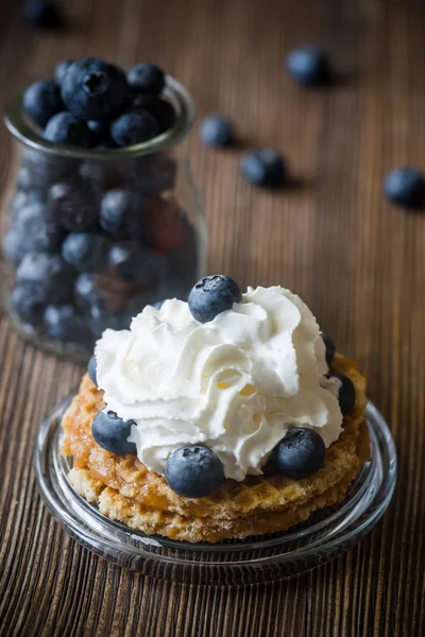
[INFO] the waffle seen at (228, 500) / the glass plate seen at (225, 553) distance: 1.6 cm
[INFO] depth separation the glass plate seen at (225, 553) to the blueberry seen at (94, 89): 5.8 cm
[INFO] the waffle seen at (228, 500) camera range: 34.5 cm
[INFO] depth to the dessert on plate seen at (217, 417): 34.5 cm
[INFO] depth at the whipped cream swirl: 34.9 cm
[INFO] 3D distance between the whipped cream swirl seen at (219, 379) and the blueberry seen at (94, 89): 11.2 cm
